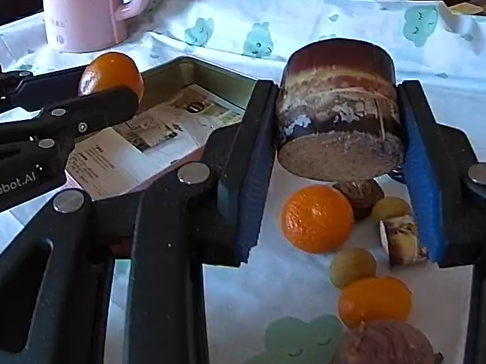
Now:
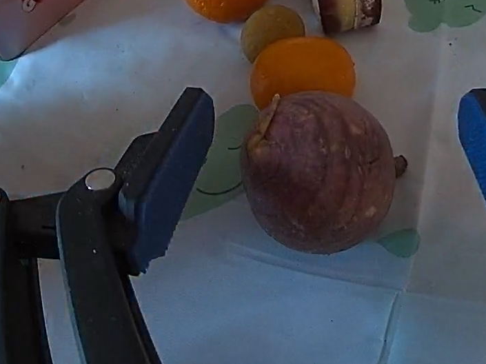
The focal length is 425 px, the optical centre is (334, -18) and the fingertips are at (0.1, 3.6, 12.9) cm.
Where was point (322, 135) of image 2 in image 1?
[392, 349]
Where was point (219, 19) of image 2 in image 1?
[310, 251]
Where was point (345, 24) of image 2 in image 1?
[406, 260]
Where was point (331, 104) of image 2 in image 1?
[398, 330]
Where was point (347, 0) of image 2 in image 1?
[409, 246]
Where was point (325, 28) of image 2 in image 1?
[391, 263]
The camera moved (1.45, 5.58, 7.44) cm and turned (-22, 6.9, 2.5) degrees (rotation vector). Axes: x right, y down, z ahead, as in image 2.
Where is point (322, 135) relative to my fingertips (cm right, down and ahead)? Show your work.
In image 1: (392, 349)
Lens distortion: too large to triangulate
Depth ≈ 10.4 cm
Right of the camera ≈ -0.3 cm
Down from the camera ≈ 3.9 cm
From the fingertips = (right, down, depth) − fingertips = (-0.3, 3.9, 10.4) − (0.1, 3.6, 12.9) = (-0.4, 0.3, -2.5) cm
Between the fingers? maybe
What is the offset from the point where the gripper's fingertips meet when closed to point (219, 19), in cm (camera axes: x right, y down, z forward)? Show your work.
In image 1: (310, 251)
Lens distortion: significant, but it mostly cancels in the depth
Without the rotation = (310, 251) rotated by (22, -6.9, -2.5) degrees = (272, 63)
Parallax in x = 272 − 219 = 53 px
Pixels from centre = 272 − 334 = -62 px
Depth = (focal length × move right − pixels from centre × move ahead) / parallax = (425 × 1.45 − (-62) × 7.44) / 53 = (616.25 − (-461.28)) / 53 = 1077.53 / 53 = 20.3 cm
Right of the camera ≈ -5.7 cm
Down from the camera ≈ 1.8 cm
From the fingertips = (right, down, depth) − fingertips = (-5.7, 1.8, 20.3) − (0.1, 3.6, 12.9) = (-5.8, -1.8, 7.4) cm
Between the fingers? no
